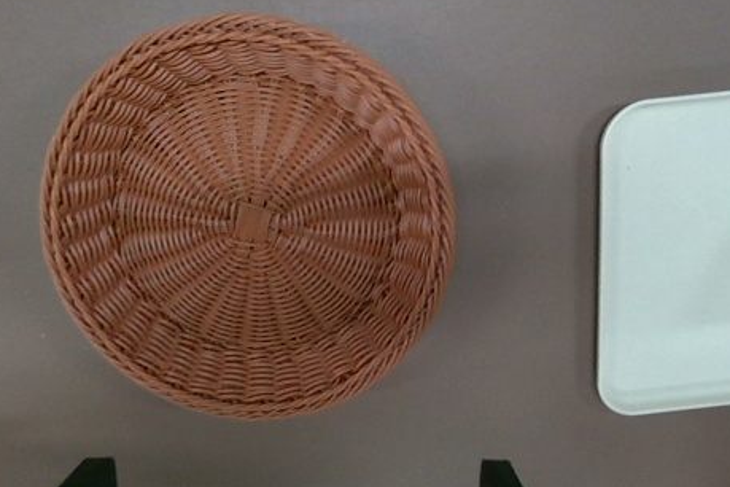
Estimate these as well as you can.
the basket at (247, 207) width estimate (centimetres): 28.7
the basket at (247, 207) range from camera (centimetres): 47.1
